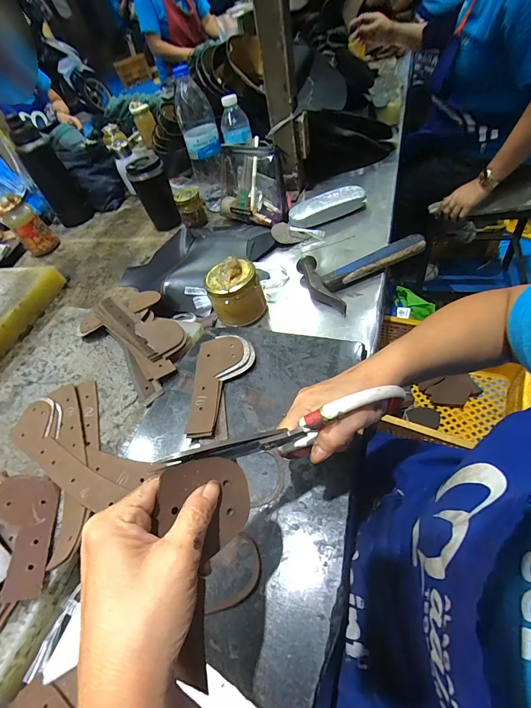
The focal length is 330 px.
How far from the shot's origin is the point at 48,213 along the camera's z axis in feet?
3.173

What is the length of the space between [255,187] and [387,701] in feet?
2.599

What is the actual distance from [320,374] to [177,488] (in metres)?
0.253

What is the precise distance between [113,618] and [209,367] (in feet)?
0.999

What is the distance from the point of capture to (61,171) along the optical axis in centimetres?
88.9

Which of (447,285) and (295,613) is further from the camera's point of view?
(447,285)

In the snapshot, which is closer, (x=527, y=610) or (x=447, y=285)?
(x=527, y=610)

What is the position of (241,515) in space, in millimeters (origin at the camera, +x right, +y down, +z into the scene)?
(-16, 107, 218)

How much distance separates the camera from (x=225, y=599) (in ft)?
0.960

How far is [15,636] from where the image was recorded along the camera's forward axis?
308 mm

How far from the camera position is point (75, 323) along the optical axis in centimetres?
58.3

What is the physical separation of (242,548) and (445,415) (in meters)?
0.879

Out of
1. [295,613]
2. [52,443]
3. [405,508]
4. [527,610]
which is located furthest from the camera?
[52,443]

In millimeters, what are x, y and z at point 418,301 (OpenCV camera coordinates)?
(607, -208, 1310)

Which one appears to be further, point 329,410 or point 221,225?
point 221,225

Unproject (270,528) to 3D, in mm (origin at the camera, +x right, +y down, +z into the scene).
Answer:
(5, 170, 322)

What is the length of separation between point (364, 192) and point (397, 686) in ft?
2.450

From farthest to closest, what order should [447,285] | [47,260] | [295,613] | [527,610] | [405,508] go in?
[447,285]
[47,260]
[405,508]
[295,613]
[527,610]

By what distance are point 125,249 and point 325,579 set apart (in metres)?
0.794

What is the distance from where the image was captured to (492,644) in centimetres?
18.2

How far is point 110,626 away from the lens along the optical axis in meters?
0.147

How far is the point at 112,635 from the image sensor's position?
0.476 ft

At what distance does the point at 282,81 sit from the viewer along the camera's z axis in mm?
617
